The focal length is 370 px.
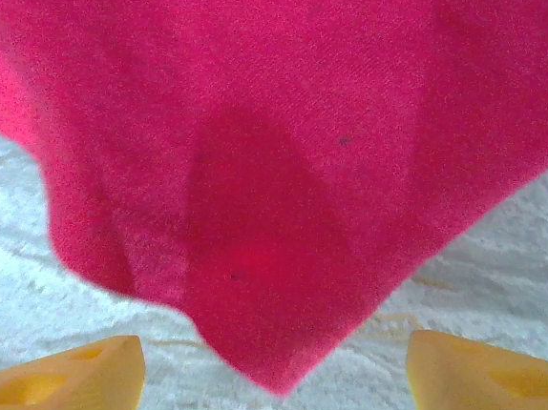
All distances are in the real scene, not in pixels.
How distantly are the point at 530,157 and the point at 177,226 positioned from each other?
89 mm

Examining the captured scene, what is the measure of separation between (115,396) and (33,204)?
0.065 meters

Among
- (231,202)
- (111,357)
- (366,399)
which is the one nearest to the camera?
(111,357)

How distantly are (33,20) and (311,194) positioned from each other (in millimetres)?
79

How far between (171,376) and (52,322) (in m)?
0.047

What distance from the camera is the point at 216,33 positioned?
0.083 metres

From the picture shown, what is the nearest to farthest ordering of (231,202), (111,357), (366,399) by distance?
(111,357)
(231,202)
(366,399)

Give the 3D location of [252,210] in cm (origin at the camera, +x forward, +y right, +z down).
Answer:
(9.8, -0.6, 0.1)

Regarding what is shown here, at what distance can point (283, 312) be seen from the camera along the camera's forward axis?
10.8cm

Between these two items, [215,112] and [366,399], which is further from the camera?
[366,399]

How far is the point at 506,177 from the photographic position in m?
0.086

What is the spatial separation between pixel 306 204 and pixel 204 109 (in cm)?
3.5

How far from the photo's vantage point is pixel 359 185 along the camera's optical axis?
0.305ft

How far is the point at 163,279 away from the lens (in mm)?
109

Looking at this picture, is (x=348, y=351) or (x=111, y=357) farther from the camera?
(x=348, y=351)

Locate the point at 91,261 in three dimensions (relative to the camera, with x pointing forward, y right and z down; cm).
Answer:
(10.9, -5.4, 1.7)

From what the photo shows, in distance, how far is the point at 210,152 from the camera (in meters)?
0.094

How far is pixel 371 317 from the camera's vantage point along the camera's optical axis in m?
0.110

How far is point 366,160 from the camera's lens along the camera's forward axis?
9.0 cm

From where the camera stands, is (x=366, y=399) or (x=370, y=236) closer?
(x=370, y=236)

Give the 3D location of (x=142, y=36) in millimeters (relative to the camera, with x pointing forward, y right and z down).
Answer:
(86, -30, -39)

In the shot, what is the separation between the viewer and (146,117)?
0.304 feet

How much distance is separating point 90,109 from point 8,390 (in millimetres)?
64
